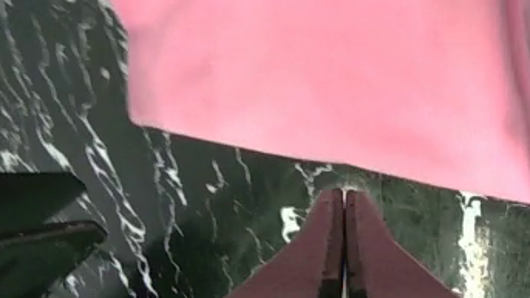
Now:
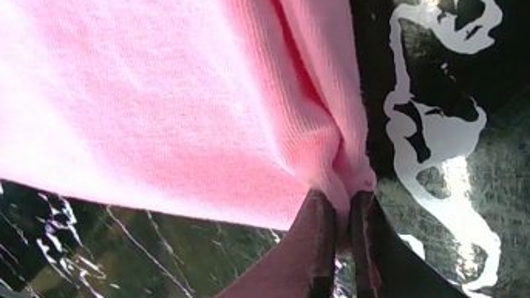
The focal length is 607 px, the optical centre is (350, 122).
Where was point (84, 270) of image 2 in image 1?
out of view
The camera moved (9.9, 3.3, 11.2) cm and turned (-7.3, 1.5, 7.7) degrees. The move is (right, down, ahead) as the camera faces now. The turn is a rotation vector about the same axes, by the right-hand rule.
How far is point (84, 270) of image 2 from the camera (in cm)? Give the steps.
Match in image 1: out of view, so can't triangulate
Depth by eye ≈ 30.1 cm
